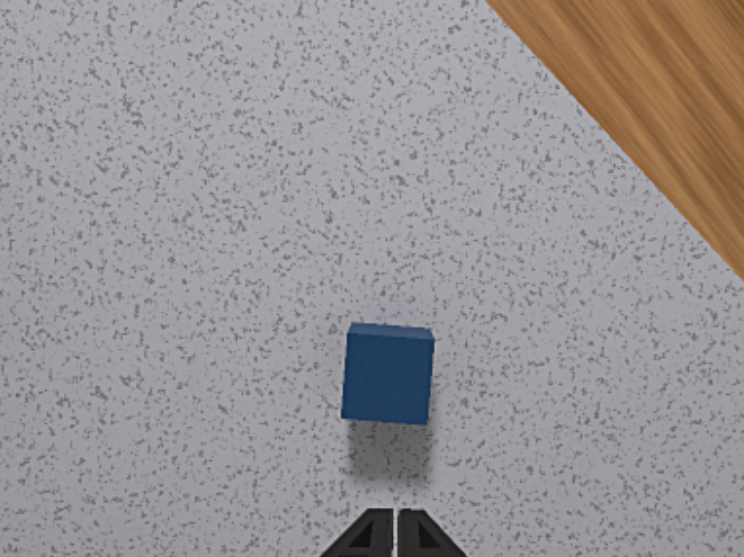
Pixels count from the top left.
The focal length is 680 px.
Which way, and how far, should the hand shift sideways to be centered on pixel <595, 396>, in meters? Right 0.07 meters
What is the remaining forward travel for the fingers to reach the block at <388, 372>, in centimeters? 9 centimeters
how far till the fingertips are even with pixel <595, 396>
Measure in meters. 0.12 meters
